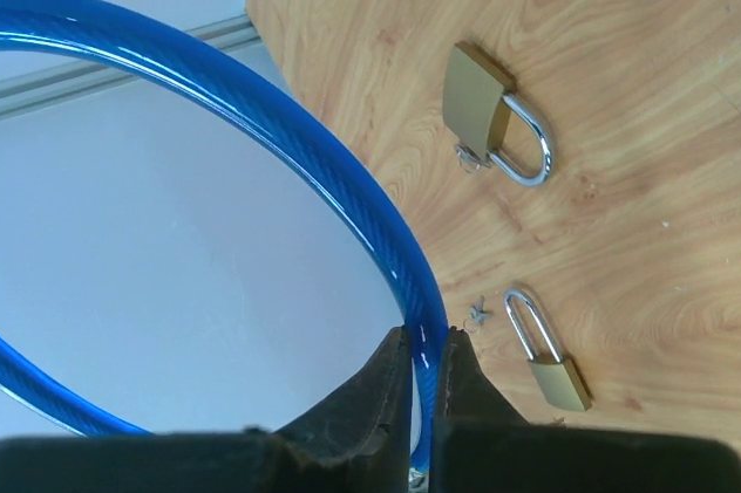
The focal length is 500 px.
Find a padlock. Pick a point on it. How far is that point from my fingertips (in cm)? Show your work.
Where the fingertips would meet: pixel (421, 339), depth ≈ 14.9 cm
Padlock: pixel (478, 84), depth ≈ 32.3 cm
Forward = object depth − fingertip depth = 32.3 − 14.9 = 17.4 cm
Right of the fingertips ≈ 3.0 cm
Down from the fingertips ≈ -14.2 cm
Total distance = √(forward² + right² + down²) = √(17.4² + 3.0² + (-14.2)²) = 22.7 cm
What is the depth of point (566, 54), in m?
0.272
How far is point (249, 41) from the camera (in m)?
0.737
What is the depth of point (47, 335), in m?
0.611
